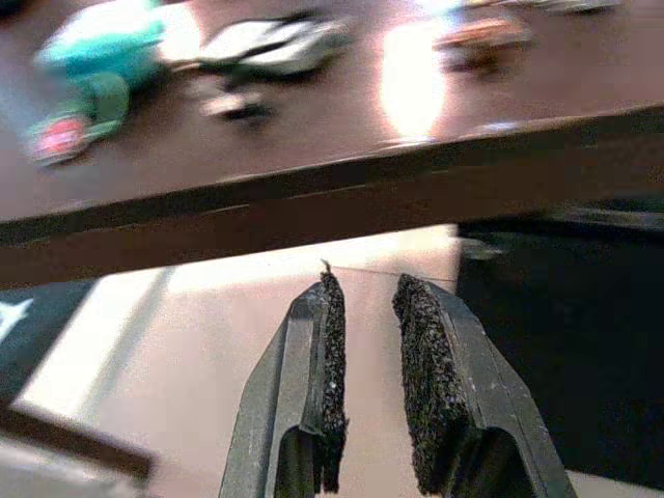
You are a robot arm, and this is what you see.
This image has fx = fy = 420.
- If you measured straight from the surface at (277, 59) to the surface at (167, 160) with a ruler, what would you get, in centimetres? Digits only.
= 9.2
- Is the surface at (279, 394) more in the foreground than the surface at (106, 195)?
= yes
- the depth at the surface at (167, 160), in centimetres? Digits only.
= 22.9
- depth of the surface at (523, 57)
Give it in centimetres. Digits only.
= 21.3
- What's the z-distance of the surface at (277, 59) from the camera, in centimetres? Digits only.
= 25.3
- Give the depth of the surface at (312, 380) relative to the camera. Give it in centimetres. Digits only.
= 7.4
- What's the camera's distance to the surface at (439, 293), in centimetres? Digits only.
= 9.4
